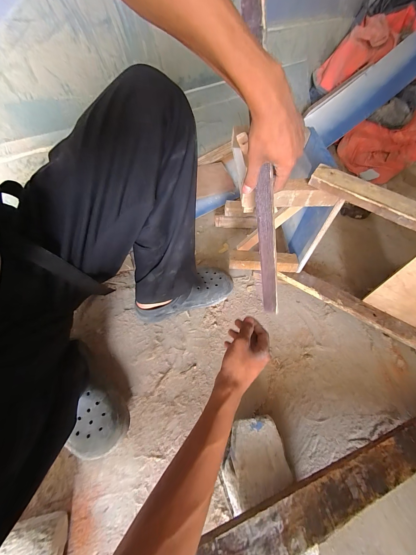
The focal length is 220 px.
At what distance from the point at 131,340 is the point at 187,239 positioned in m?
0.319

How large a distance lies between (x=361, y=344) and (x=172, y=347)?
20.55 inches

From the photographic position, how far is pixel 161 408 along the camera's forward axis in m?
0.542

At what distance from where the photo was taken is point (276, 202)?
446 mm

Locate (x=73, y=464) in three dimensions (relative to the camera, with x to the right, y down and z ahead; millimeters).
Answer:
(-271, 376, 495)

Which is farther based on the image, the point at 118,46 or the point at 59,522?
the point at 118,46

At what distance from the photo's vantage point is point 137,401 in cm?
54.9

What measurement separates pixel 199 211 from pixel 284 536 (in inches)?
33.05

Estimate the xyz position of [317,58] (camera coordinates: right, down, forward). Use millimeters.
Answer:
(620, -1238, 1158)

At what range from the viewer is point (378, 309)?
612 mm

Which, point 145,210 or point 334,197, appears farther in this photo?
point 334,197

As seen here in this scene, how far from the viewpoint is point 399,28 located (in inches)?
49.17

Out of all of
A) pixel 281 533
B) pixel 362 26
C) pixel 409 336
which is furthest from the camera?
pixel 362 26

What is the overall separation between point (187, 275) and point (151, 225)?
19.9cm

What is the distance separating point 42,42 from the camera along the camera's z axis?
603 millimetres

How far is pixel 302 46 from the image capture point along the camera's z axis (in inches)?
43.13

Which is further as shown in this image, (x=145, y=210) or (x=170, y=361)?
(x=170, y=361)

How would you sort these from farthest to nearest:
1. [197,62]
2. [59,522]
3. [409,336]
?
[197,62], [409,336], [59,522]

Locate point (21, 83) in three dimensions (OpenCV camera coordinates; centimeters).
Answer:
(-52.9, -55.9, 63.1)

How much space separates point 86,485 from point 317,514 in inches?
16.83

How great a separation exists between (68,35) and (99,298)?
2.504ft

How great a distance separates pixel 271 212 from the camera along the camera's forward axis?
1.213ft

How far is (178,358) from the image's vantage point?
59.9 cm
